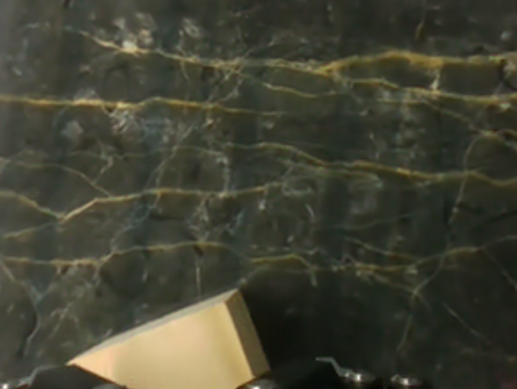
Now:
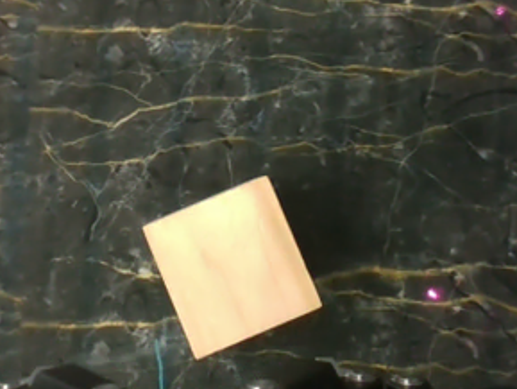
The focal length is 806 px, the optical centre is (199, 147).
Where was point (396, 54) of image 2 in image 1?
[415, 152]
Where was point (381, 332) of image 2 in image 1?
out of view
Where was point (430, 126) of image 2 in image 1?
[454, 247]
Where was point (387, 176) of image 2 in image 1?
[395, 307]
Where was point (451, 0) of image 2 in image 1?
[491, 88]
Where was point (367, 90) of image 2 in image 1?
[375, 195]
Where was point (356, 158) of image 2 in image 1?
[357, 281]
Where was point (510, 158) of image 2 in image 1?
out of view
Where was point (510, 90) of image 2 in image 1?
out of view
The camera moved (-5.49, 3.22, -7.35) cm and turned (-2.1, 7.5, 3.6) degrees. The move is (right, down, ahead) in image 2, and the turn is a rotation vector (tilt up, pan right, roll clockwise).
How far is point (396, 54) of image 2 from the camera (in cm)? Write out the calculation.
Same point in image 1: (415, 152)
Lens distortion: small
Corrected for the turn = (415, 152) rotated by (2.1, -7.5, -3.6) degrees = (304, 113)
Disparity in x = 304 - 396 = -92 px
Pixels from centre = 304 - 199 = 105 px
Depth = (focal length · move right - pixels from centre · move ahead) / disparity = (806 · (-5.49) - 105 · (-7.35)) / (-92) = (-4424.94 - (-771.75)) / (-92) = -3653.19 / (-92) = 39.7 cm
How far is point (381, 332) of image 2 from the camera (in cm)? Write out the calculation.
Same point in image 1: out of view, so can't triangulate
Depth ≈ 39.1 cm
